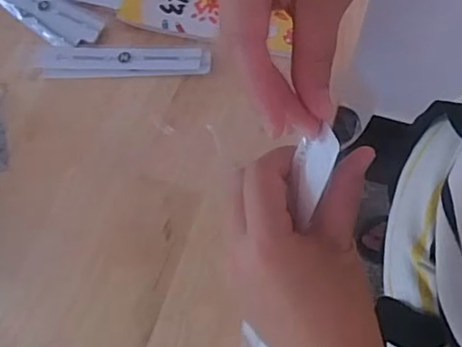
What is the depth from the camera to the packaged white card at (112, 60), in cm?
66.5
